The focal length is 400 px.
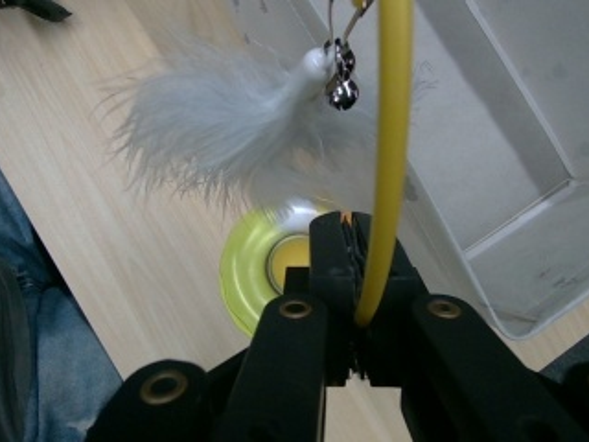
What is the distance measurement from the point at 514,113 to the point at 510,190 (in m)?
0.09

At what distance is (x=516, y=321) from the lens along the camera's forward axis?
261 mm

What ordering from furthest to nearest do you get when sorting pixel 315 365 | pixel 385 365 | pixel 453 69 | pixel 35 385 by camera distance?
pixel 453 69
pixel 35 385
pixel 385 365
pixel 315 365

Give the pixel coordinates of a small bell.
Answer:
[343,85]

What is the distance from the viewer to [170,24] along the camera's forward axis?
17.57 inches

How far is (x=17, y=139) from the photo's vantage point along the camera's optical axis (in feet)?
1.37

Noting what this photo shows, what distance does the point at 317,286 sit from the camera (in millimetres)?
83

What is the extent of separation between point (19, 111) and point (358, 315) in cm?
47.0

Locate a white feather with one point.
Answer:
(225, 129)

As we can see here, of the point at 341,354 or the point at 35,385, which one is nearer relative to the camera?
the point at 341,354

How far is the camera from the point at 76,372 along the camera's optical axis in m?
0.42

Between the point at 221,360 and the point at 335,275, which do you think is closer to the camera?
the point at 335,275

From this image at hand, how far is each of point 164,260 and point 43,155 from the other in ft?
0.54

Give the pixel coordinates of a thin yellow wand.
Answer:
(391,157)

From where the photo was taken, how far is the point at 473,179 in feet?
1.49

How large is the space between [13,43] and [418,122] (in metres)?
0.44

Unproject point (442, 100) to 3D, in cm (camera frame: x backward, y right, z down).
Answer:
(-46.1, 17.4, -14.1)

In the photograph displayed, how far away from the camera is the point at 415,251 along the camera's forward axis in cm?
29.8

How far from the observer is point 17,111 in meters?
0.42

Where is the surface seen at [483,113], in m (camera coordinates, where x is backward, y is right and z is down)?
(-0.463, 0.223, -0.127)
